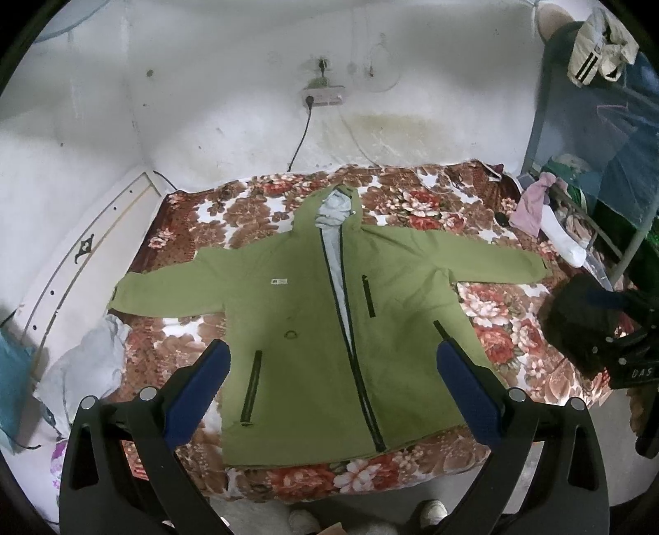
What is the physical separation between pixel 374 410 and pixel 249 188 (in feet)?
3.508

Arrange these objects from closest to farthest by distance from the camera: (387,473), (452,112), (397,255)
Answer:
1. (387,473)
2. (397,255)
3. (452,112)

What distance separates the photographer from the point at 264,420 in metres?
0.462

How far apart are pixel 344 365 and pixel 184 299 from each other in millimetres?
542

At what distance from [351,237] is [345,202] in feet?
0.772

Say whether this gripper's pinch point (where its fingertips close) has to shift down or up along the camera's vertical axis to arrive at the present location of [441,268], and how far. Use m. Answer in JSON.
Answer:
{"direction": "up", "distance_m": 0.046}

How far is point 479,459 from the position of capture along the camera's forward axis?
37.4 centimetres

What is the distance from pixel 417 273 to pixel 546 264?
2.018 feet

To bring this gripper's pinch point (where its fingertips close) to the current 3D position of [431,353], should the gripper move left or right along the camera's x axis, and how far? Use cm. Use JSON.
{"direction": "right", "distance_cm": 24.3}

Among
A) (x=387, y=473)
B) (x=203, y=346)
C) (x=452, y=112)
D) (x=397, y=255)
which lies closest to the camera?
(x=387, y=473)

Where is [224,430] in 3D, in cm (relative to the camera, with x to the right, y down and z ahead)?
(-23.8, 34.5, 43.4)

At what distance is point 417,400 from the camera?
485 mm

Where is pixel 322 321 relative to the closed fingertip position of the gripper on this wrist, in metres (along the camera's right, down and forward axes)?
(-0.029, 0.097, 0.533)

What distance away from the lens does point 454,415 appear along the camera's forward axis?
435 millimetres

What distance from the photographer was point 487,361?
519mm

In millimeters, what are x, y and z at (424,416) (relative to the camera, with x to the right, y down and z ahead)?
(194, 308, 450)

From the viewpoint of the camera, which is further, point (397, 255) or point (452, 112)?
point (452, 112)

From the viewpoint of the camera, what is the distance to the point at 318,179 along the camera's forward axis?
3.789ft

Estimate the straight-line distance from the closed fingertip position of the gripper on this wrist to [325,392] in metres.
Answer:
0.454

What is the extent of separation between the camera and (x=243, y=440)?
417 mm

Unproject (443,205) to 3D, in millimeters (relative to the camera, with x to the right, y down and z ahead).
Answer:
(504, -306, 1051)

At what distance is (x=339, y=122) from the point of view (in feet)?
3.346

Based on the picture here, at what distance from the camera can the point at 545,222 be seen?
0.904 metres

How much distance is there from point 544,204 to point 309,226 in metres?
1.212

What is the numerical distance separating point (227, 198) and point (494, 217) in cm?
126.7

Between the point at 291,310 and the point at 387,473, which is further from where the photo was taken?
the point at 291,310

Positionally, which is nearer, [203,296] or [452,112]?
[203,296]
